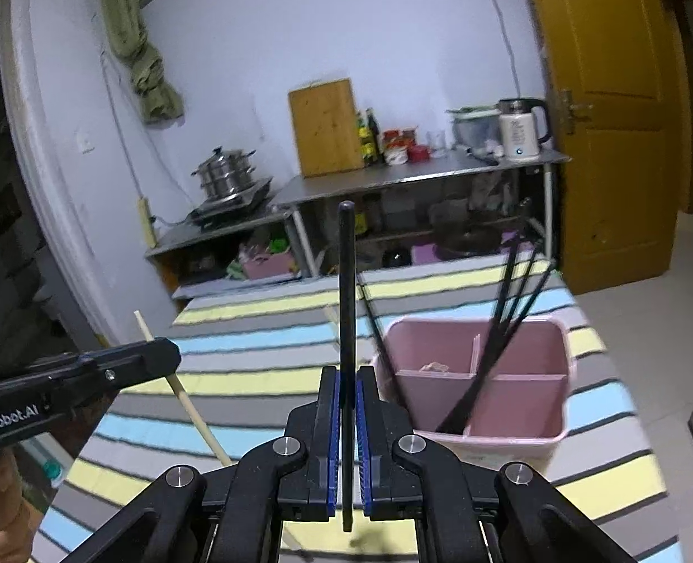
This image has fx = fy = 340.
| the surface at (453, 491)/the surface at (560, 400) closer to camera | The surface at (453, 491) |
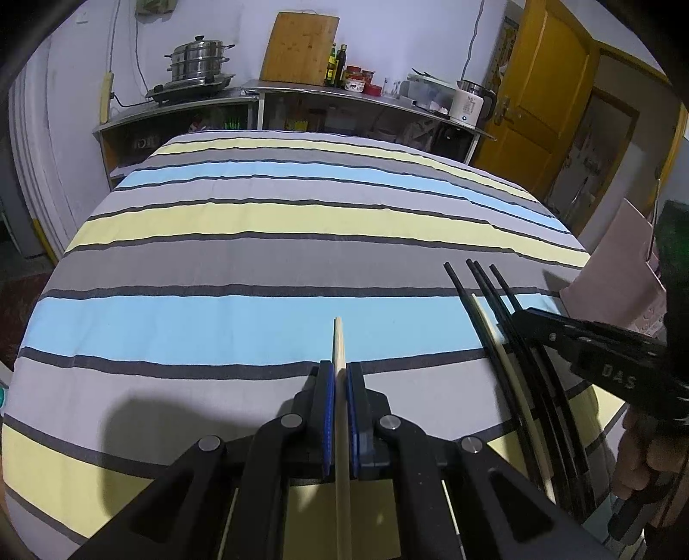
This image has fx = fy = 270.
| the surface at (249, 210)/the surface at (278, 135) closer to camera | The surface at (249, 210) |
